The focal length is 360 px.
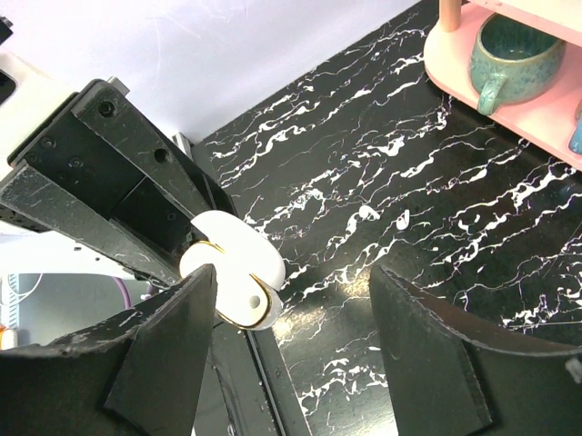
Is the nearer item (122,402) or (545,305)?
(122,402)

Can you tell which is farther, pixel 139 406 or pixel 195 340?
pixel 195 340

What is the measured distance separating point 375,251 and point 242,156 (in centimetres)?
30.6

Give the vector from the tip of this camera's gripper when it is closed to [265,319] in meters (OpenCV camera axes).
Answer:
(-0.011, 0.024, 0.011)

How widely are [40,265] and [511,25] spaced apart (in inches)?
26.17

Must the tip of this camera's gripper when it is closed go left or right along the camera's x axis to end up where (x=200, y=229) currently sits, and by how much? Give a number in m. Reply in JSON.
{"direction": "left", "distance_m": 0.043}

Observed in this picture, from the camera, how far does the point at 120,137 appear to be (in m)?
0.173

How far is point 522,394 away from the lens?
2.08 inches

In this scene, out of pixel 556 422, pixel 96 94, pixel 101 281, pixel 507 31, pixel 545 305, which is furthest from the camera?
pixel 101 281

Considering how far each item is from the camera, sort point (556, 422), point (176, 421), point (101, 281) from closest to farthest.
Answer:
point (556, 422) < point (176, 421) < point (101, 281)

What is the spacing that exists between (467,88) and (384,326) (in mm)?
498

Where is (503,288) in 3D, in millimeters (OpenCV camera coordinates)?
(257, 82, 435)

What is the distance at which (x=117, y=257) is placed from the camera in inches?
6.91

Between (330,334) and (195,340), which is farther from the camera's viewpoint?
(330,334)

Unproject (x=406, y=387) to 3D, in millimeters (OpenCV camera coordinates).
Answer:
(31, 45, 97)

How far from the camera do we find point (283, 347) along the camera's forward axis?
50.8cm

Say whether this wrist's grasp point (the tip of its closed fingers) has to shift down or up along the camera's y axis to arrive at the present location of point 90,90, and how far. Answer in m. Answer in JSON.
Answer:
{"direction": "up", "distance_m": 0.083}

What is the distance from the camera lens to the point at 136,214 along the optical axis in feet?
0.688

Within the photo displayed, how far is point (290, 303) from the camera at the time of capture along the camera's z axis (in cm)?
52.6

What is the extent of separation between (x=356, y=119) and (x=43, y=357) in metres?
0.597

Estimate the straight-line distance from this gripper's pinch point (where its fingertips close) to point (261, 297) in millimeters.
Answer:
20

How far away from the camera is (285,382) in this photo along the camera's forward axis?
19.30 inches

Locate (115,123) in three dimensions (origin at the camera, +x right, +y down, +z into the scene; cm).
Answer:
(-8.7, -4.8, 17.1)

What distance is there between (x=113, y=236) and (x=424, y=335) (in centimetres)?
15.2

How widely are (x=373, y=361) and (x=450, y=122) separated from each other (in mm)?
365

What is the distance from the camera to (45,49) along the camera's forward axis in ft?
1.713

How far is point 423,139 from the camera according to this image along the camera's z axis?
54.1 cm
